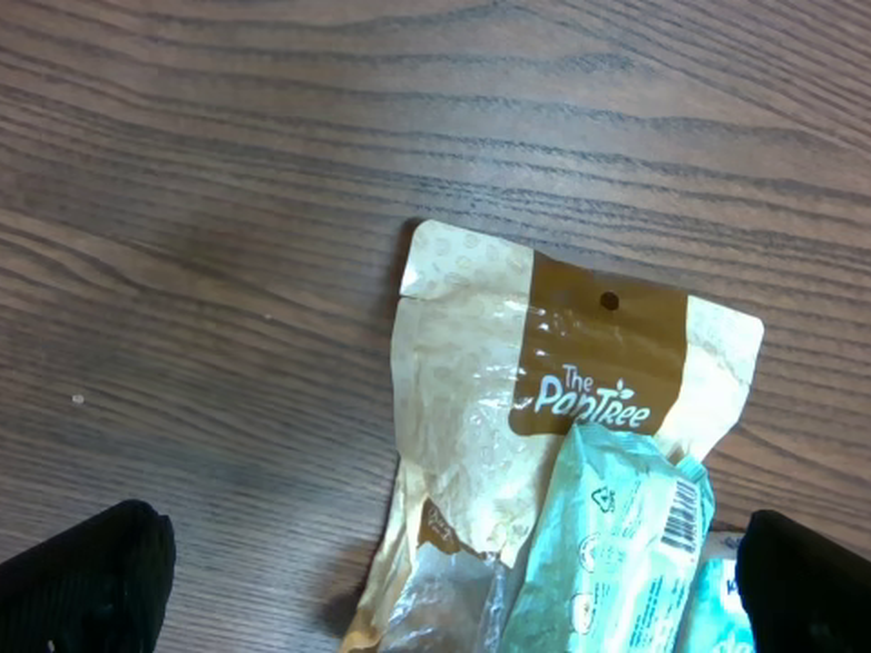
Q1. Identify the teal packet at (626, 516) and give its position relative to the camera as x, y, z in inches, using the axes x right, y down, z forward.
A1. (2.4, 2.5, 7.9)

